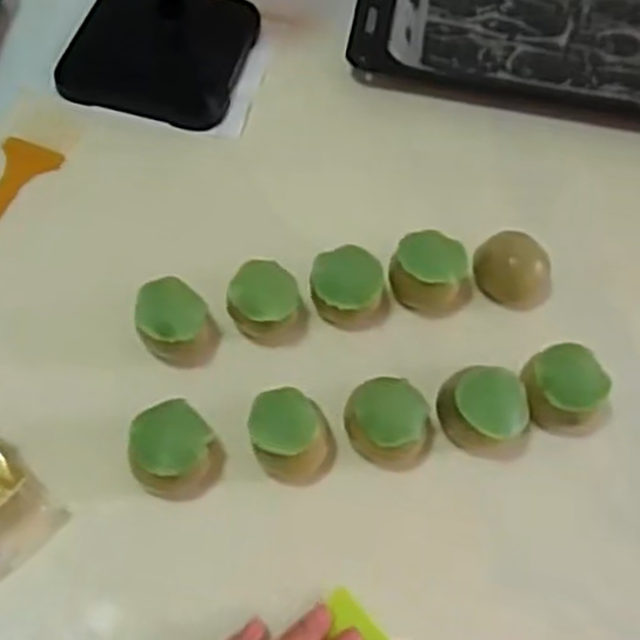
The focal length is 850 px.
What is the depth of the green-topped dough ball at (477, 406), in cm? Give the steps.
Endpoints: (436, 411), (529, 411)
Actual size ≈ 4.8 cm
Size in the image = 529 - 436 = 93 px
Distance = focal length × actual size / size in the image = 850 × 4.8 / 93 = 43.9 cm
